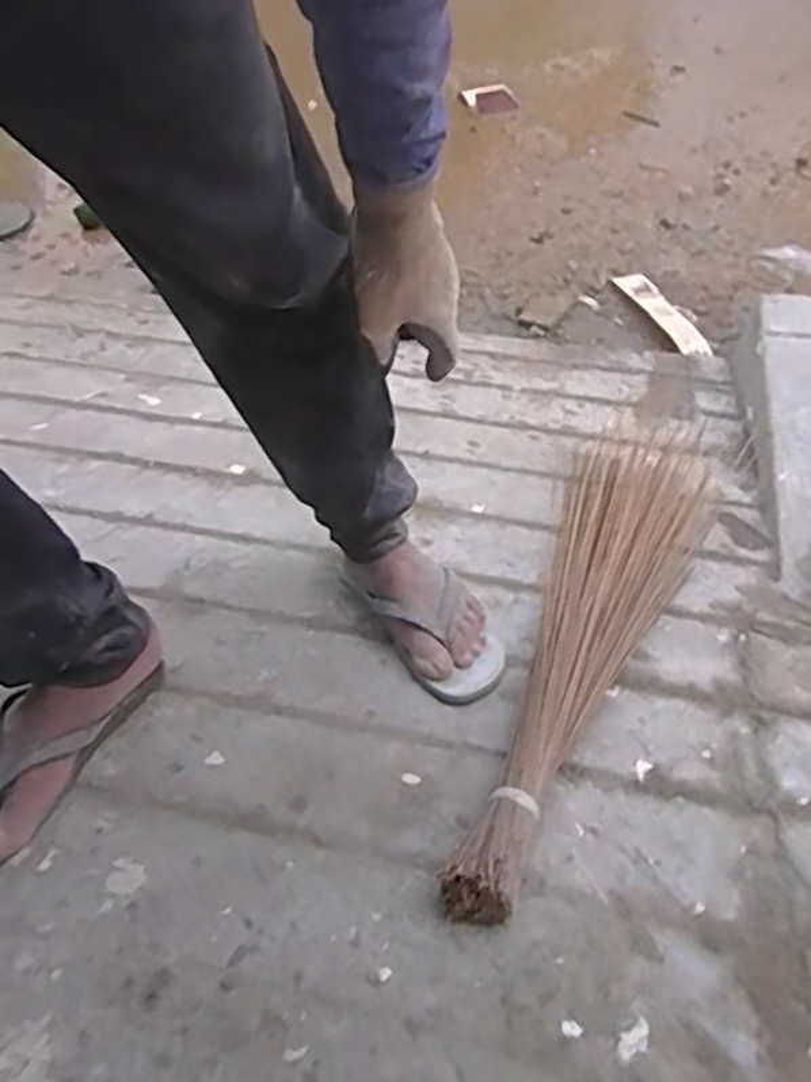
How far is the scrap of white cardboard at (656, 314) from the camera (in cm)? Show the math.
Endpoints: (625, 275), (705, 358)
Real span ≈ 21.3 cm
Span in pixels = √((705 − 625)² + (358 − 275)²) = 115 px
Focal length ≈ 850 px
Distance from the camera = focal length × real span / span in pixels = 850 × 21.3 / 115 = 157.4 cm
